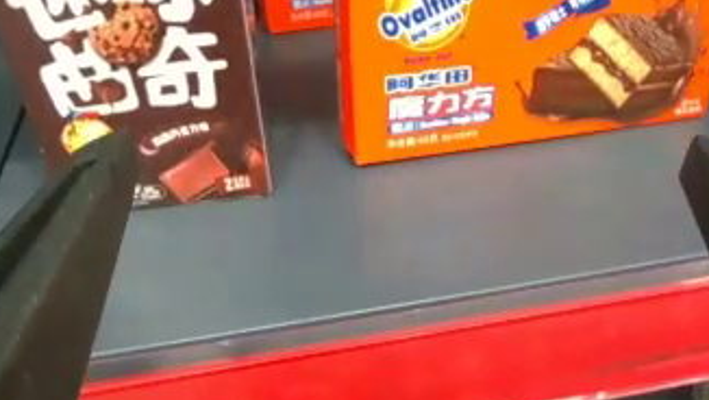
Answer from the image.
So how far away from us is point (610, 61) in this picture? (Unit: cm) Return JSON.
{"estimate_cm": 31}
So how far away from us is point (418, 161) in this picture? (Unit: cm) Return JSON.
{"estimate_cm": 32}
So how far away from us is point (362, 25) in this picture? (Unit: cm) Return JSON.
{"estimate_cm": 27}
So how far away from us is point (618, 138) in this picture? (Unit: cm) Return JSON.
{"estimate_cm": 33}
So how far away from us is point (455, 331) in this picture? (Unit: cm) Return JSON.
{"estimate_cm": 25}
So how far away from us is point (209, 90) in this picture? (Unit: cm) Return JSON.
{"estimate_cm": 27}
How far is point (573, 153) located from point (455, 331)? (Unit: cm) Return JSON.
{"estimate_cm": 12}
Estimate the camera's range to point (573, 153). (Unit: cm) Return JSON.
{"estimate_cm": 32}
